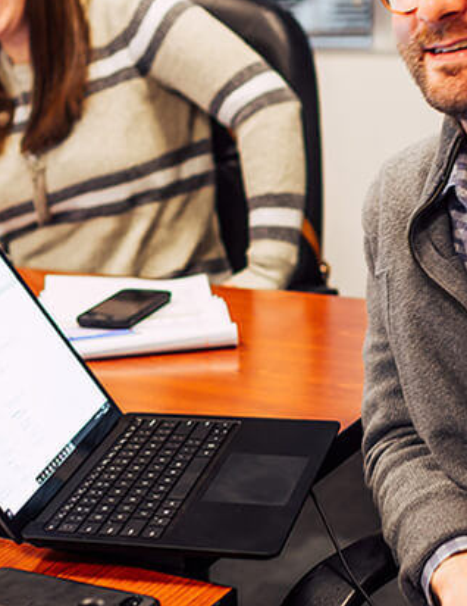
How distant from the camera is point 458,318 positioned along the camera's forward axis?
110 cm

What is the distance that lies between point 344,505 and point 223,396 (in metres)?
1.20

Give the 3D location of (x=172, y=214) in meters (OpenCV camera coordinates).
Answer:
(-0.11, -0.17, 2.02)

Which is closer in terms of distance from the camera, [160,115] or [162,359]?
[162,359]

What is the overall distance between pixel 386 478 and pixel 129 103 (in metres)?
1.06

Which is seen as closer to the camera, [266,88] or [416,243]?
[416,243]

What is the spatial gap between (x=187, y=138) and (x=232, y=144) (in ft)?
0.31

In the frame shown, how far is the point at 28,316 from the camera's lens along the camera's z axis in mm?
1146

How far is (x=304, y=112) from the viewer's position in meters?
1.83

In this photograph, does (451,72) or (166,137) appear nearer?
(451,72)

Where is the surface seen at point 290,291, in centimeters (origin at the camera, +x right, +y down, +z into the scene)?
(9, -2, 170)

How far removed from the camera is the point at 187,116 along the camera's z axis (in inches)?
79.3

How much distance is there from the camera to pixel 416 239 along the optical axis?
1.13m

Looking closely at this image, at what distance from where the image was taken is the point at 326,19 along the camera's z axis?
3.10m

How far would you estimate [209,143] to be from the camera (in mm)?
2000

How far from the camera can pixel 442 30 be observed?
3.63 ft

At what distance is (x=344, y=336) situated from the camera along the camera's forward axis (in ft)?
4.85

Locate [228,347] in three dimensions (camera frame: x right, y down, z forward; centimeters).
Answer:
(-1, 6, 147)

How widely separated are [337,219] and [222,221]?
1161 mm

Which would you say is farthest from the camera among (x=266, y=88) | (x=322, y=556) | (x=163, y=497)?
(x=322, y=556)

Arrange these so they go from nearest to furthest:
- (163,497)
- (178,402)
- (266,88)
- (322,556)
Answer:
(163,497) → (178,402) → (266,88) → (322,556)

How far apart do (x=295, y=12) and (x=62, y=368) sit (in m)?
2.22

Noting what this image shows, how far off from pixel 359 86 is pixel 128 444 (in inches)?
80.5
